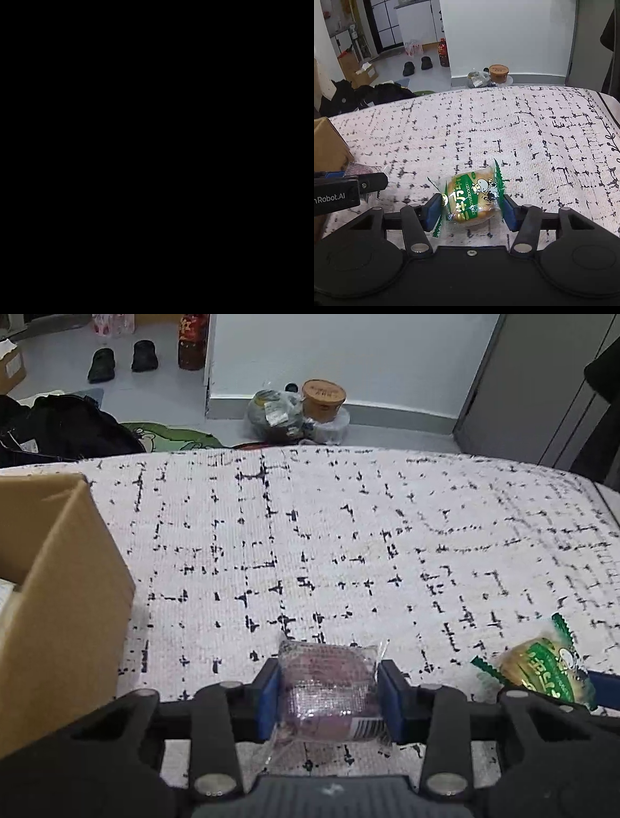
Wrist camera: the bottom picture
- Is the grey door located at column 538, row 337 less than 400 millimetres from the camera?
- no
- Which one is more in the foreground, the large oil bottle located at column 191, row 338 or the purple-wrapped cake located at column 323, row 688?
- the purple-wrapped cake
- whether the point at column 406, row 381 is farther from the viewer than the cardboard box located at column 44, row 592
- yes
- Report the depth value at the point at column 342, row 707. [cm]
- 12.5 centimetres
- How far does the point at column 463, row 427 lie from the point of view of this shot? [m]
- 1.381 metres
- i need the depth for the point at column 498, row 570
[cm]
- 27.5 centimetres
